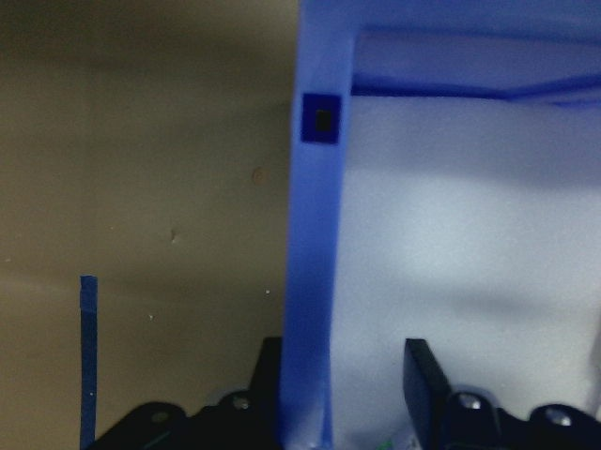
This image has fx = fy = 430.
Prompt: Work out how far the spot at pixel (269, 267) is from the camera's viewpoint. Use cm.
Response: About 23.9 cm.

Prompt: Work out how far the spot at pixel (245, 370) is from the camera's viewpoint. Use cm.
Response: About 25.4 cm.

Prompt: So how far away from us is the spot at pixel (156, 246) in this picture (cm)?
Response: About 24.1 cm.

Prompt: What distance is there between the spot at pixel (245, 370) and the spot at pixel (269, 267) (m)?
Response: About 0.065 m.

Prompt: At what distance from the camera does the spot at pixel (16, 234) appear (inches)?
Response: About 9.6 in.

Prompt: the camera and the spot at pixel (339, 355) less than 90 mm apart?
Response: Nope.

